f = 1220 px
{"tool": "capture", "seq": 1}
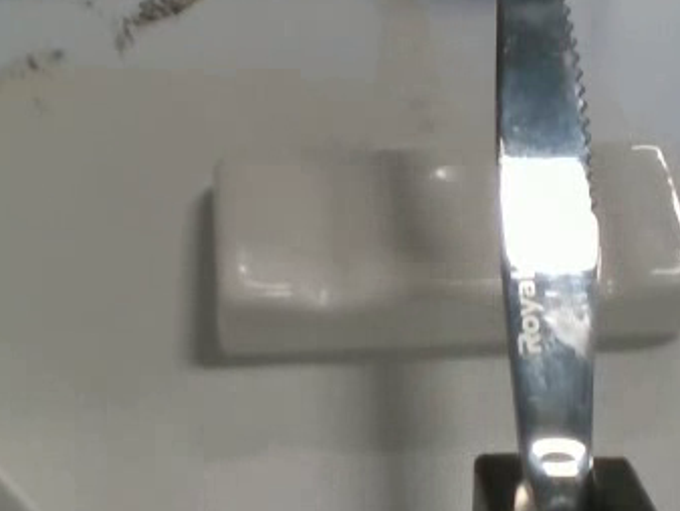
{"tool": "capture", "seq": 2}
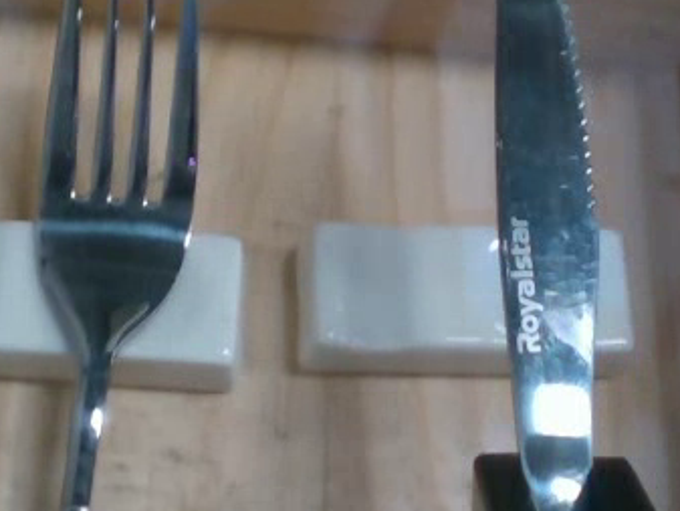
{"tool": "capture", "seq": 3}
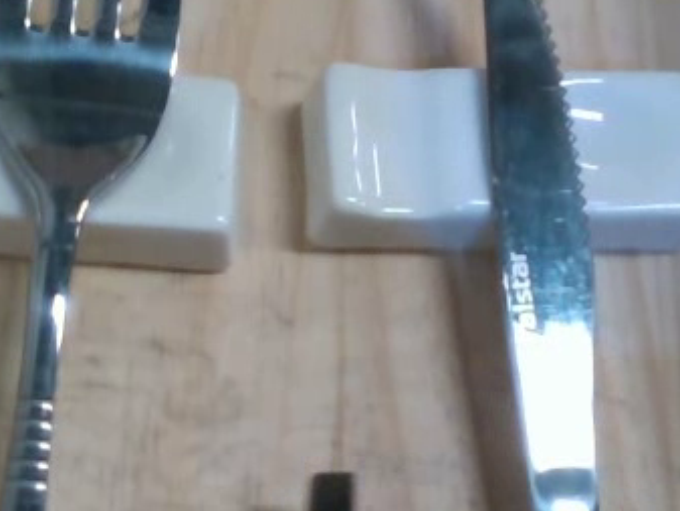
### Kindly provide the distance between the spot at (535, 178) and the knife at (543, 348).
They're about 3.1 centimetres apart.

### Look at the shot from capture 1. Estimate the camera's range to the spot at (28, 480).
Somewhere near 24.3 centimetres.

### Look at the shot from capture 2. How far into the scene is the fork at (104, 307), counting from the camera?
Estimated at 25.1 centimetres.

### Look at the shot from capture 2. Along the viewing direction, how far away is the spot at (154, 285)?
Around 25.2 centimetres.

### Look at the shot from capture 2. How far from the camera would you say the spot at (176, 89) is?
The depth is 27.2 centimetres.

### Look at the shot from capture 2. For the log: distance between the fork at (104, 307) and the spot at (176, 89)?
roughly 5.3 centimetres

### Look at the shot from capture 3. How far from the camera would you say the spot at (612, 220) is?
Approximately 22.6 centimetres.

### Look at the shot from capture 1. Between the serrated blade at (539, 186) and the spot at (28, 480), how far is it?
Around 12.0 centimetres.

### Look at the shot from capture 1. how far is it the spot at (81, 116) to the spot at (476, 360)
Roughly 10.7 centimetres.

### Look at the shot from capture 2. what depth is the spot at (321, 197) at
Maybe 29.3 centimetres.

